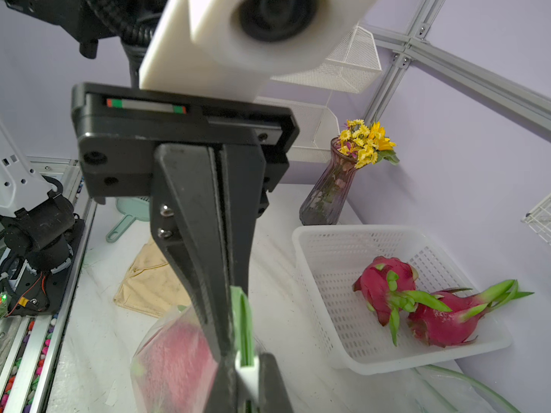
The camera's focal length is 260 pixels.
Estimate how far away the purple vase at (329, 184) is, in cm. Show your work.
True size ≈ 7.4 cm
Edge pixels: (318, 180), (347, 193)
Size in the image = √((347 − 318)² + (193 − 180)²) = 32 px
Distance = focal length × true size ÷ size in the image = 260 × 7.4 ÷ 32 = 60.1 cm
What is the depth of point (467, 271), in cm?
51.6
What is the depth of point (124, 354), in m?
0.404
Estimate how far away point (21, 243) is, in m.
0.391
